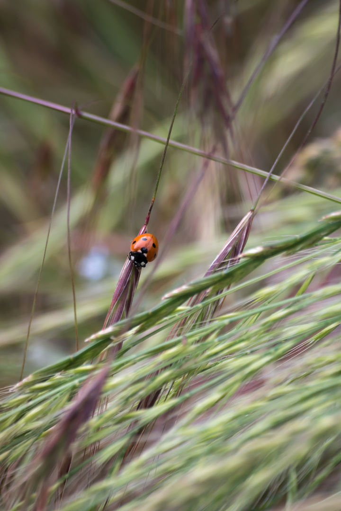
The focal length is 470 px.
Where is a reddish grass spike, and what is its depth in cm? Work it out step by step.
Pixel: (123, 292)
Edge pixels: (103, 328), (146, 226)
Apparent size = sqrt((146 - 103)^2 + (328 - 226)^2) = 111 px
True size: about 2.0 cm
Distance from the camera = focal length * true size / apparent size = 470 * 2.0 / 111 = 8.5 cm
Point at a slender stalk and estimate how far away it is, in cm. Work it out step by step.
Pixel: (46, 247)
Edge pixels: (19, 380), (70, 110)
Apparent size = sqrt((70 - 19)^2 + (380 - 110)^2) = 275 px
True size: about 4.8 cm
Distance from the camera = focal length * true size / apparent size = 470 * 4.8 / 275 = 8.2 cm
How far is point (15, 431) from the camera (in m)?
0.079
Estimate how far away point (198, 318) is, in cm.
8.4
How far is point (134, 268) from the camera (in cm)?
8.9
